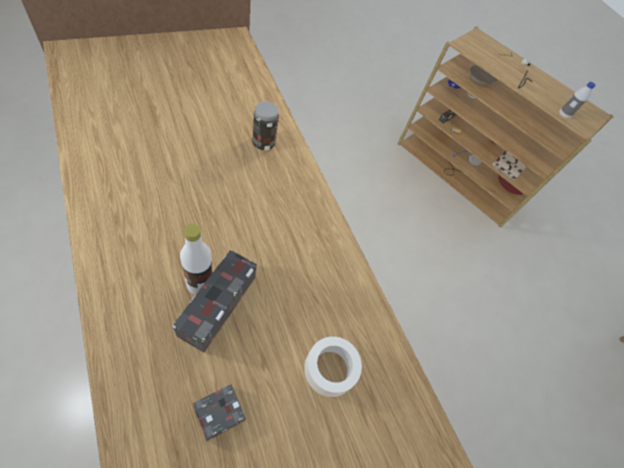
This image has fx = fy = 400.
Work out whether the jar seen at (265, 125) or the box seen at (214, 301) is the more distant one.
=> The jar.
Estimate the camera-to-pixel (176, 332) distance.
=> 0.82 m.
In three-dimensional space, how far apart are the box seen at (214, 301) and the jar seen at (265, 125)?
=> 0.51 m.
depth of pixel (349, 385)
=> 0.81 m.
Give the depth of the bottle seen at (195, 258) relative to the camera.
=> 0.78 m.
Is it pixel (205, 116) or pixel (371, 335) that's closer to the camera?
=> Pixel (371, 335).
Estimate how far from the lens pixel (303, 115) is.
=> 2.48 m.
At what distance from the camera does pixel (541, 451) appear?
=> 1.66 m.
